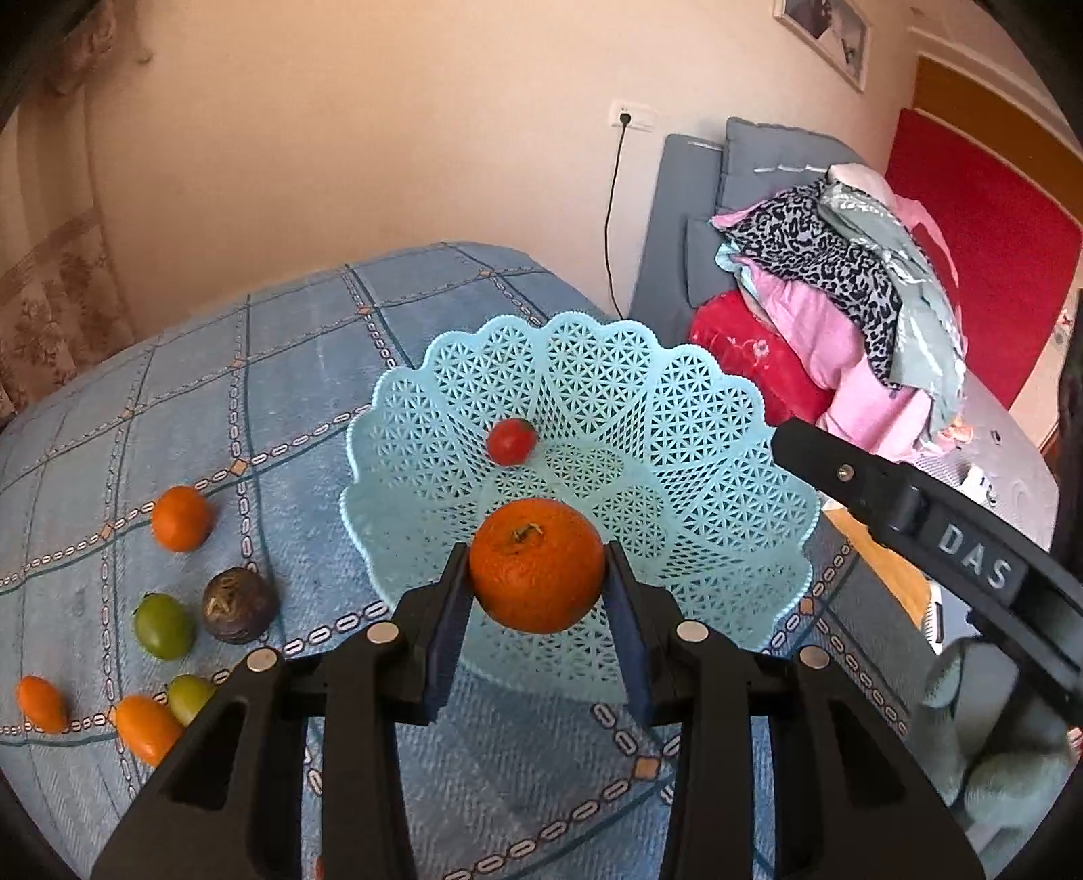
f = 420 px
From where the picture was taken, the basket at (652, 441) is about two hundred forty-four millimetres away.
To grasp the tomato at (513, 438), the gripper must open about twenty-four millimetres.
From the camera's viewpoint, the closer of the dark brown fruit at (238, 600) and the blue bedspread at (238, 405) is the dark brown fruit.
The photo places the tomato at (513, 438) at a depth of two hundred twenty-four millimetres.
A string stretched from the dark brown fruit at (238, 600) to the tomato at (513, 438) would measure one hundred sixty-six millimetres.
